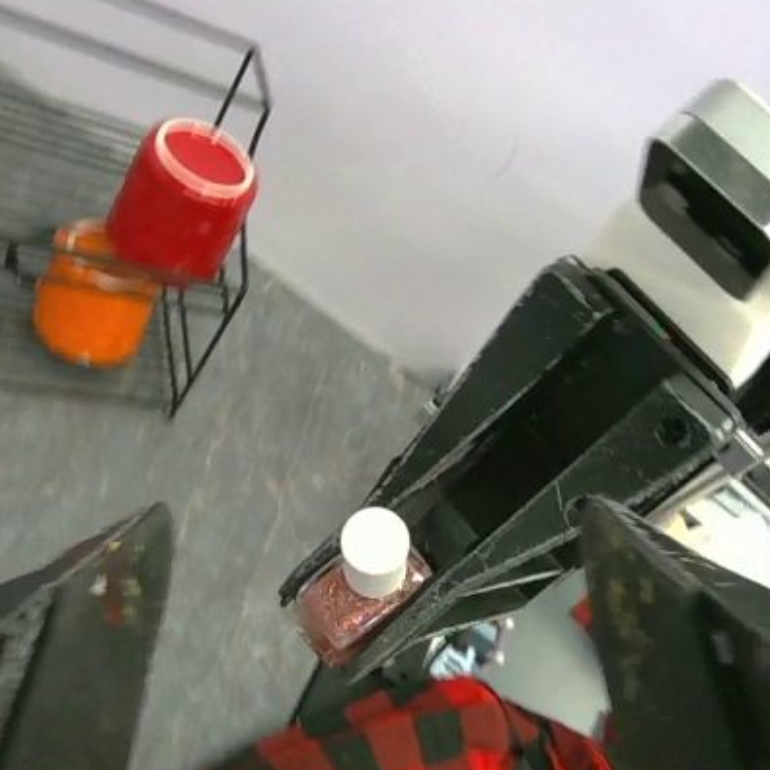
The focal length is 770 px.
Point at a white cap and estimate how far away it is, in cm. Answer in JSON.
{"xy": [377, 544], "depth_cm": 18.1}
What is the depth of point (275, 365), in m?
0.771
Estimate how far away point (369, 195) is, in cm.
81.6
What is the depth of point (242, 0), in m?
0.734
